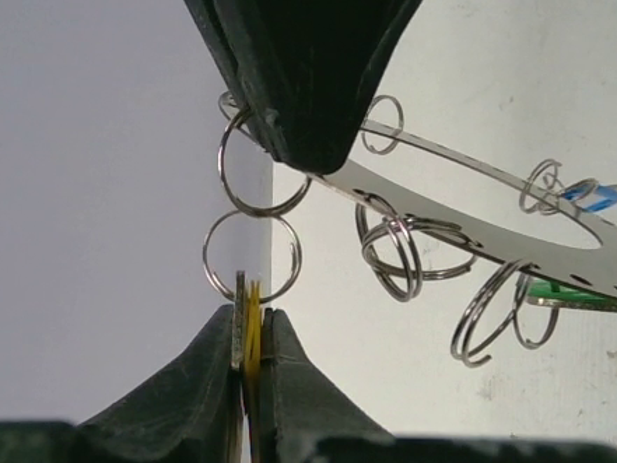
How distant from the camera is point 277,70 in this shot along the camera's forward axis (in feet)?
0.327

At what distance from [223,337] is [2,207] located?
1.483 feet

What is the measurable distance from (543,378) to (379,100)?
258 mm

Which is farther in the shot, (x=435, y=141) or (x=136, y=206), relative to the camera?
(x=136, y=206)

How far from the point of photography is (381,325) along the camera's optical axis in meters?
0.520

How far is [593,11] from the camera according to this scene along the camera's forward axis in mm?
396

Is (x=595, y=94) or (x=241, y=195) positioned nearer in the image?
(x=595, y=94)

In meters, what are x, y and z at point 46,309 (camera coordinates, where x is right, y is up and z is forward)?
(-0.232, -0.069, 0.521)

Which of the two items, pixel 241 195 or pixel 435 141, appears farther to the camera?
pixel 241 195

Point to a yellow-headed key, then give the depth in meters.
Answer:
[251, 335], 0.124 meters

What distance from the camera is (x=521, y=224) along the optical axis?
42.6 cm

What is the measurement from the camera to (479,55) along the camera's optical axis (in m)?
0.458

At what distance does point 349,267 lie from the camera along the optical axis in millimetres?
553

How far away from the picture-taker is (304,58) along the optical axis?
0.100 meters

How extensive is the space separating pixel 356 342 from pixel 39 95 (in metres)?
0.354

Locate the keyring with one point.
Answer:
(470, 204)

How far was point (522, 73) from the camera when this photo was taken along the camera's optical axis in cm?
43.2

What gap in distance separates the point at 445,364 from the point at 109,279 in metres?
0.313

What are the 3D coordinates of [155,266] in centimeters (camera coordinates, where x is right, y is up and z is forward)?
(-15.3, -3.5, 59.9)
